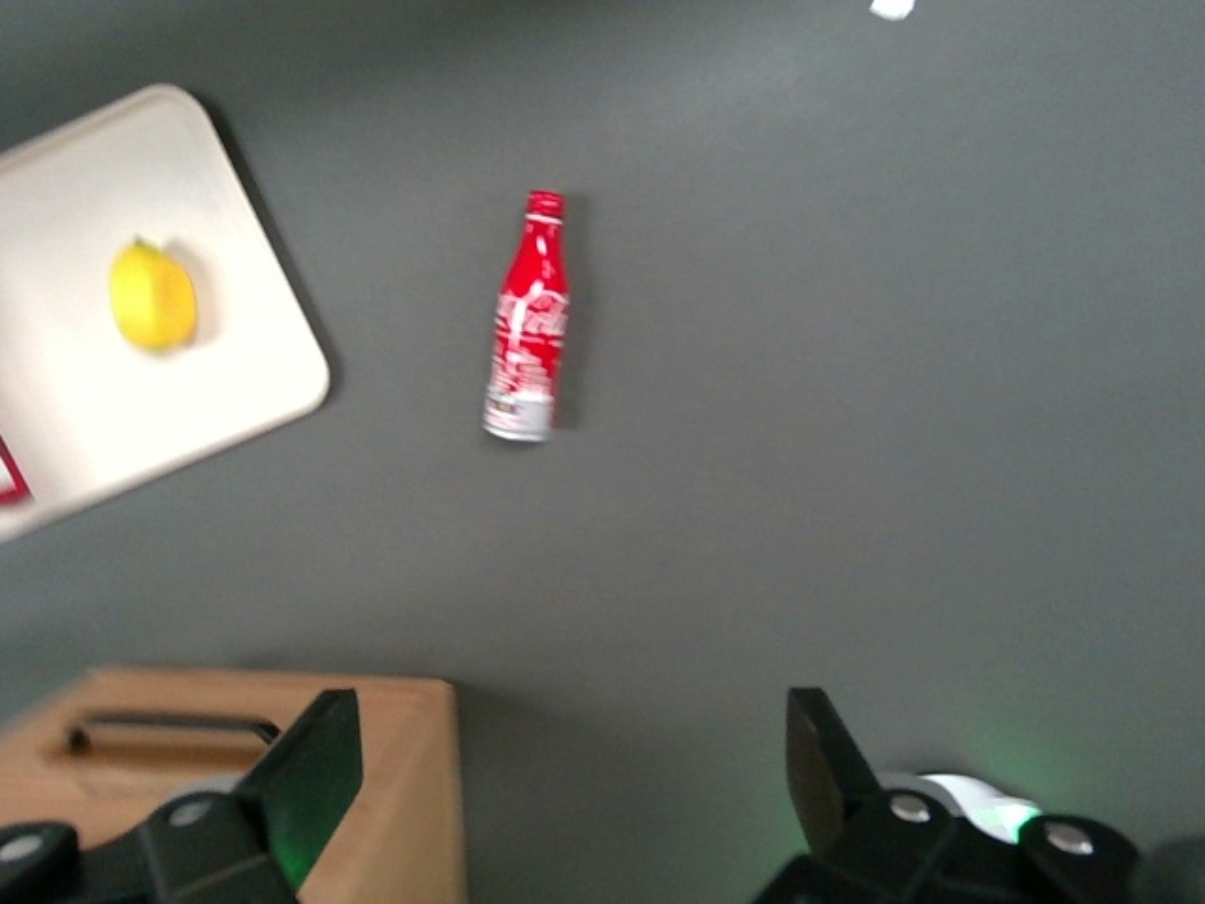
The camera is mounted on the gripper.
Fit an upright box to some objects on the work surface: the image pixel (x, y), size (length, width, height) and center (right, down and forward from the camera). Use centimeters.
- red coca-cola bottle: [531, 311], [17.8, 5.1, 3.0], [-5.2, -9.7, 53.2] cm

